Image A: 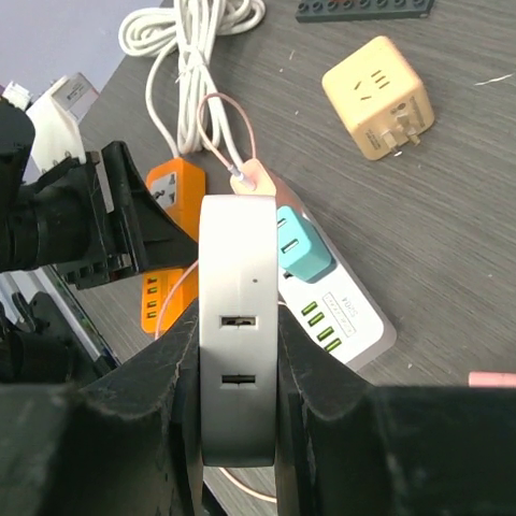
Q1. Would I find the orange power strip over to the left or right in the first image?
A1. left

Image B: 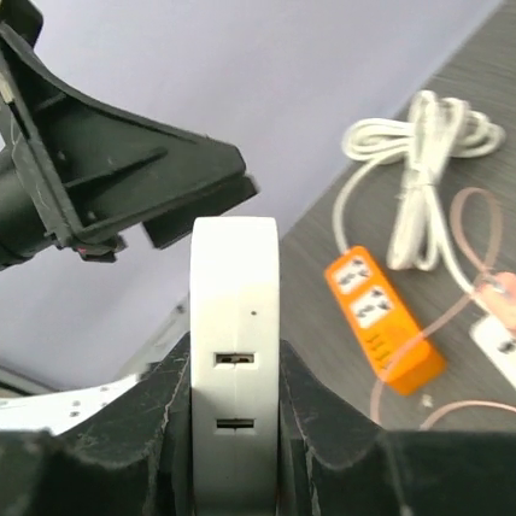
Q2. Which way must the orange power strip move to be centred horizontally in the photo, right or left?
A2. left

